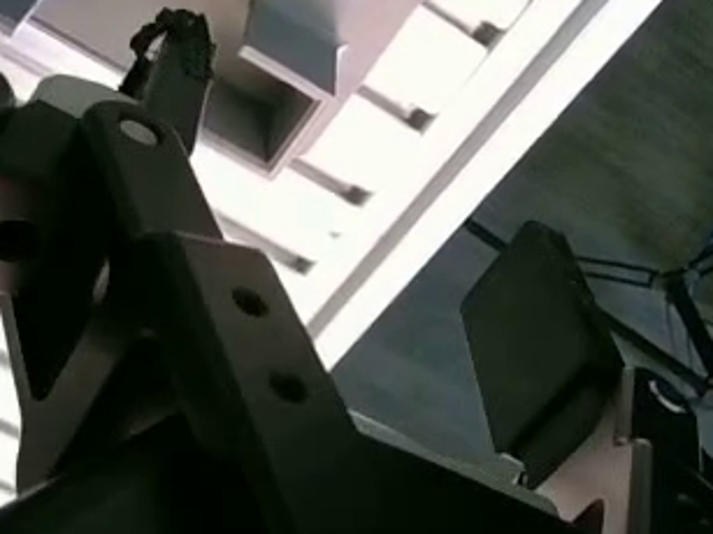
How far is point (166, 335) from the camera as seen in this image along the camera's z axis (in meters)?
0.09

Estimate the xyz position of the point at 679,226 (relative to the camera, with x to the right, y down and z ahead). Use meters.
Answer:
(0.472, -0.061, 1.382)

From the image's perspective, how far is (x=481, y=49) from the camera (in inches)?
12.77

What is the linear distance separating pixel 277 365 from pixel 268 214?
28.4 cm

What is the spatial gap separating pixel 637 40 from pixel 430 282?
1.539ft

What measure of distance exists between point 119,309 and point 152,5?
23.3cm

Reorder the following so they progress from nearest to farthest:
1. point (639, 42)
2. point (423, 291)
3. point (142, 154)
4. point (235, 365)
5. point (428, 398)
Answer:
point (235, 365) → point (142, 154) → point (639, 42) → point (423, 291) → point (428, 398)

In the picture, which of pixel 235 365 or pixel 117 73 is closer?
pixel 235 365

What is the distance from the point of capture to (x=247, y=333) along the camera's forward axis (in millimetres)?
86

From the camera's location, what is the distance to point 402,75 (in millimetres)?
330

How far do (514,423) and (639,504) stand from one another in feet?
0.15

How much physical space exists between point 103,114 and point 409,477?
0.06 m

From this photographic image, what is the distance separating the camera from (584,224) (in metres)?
1.38

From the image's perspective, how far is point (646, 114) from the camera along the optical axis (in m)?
1.27

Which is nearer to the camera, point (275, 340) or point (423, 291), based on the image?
point (275, 340)

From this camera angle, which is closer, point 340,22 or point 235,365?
point 235,365

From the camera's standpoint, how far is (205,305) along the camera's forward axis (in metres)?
0.09

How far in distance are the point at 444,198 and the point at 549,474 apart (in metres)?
0.23

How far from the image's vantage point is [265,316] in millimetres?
89

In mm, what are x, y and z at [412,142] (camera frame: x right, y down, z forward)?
(21, -47, 347)

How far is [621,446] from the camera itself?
11.4 cm

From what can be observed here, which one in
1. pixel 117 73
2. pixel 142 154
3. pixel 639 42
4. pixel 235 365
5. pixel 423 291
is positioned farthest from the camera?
pixel 423 291

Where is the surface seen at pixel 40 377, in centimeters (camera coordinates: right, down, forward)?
(-3.7, 1.3, 10.6)
